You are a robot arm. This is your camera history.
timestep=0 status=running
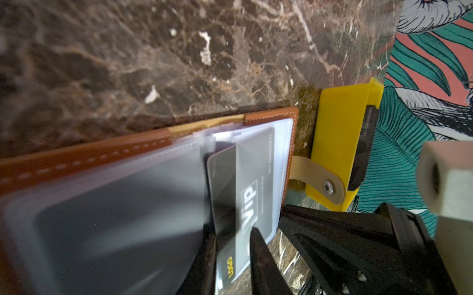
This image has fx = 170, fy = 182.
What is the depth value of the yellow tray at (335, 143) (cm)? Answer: 16.1 centimeters.
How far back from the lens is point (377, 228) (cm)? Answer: 12.3 centimeters.
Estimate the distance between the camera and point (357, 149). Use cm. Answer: 17.6 centimeters.
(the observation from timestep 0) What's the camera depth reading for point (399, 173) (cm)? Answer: 52.0 centimeters.
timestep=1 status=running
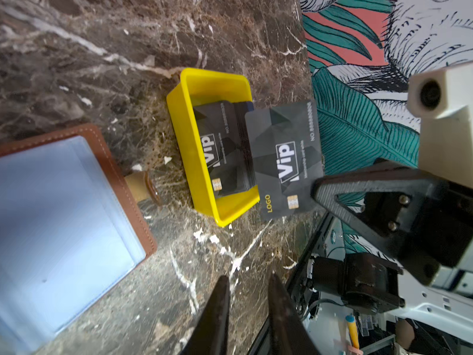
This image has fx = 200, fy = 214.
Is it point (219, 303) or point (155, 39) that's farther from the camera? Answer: Point (155, 39).
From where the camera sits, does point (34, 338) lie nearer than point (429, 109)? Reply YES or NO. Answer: YES.
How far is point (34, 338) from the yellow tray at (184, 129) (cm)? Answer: 15.1 centimeters.
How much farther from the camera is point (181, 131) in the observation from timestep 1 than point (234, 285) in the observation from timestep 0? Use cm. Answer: 5.1 centimeters.
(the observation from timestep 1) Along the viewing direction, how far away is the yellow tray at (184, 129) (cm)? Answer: 17.6 centimeters.
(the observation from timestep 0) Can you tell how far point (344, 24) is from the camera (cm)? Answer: 17.9 centimeters.
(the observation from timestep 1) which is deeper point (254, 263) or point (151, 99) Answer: Point (254, 263).
